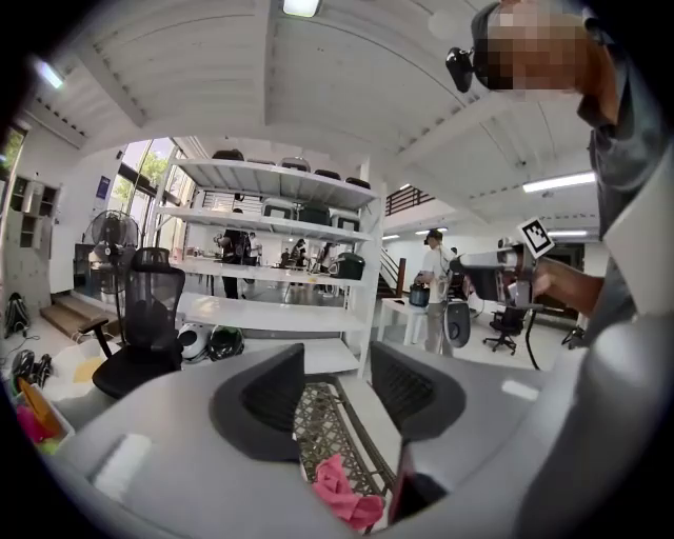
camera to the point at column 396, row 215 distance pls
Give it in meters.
5.15 m

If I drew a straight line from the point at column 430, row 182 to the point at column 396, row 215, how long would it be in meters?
2.83 m

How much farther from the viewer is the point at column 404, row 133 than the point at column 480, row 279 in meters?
1.32 m

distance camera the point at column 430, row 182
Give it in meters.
2.36 m

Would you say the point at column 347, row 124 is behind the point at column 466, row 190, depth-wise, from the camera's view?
no

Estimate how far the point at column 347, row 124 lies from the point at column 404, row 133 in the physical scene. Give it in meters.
0.74 m

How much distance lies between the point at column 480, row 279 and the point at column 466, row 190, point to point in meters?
3.52 m

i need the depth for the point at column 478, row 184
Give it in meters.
2.16 m

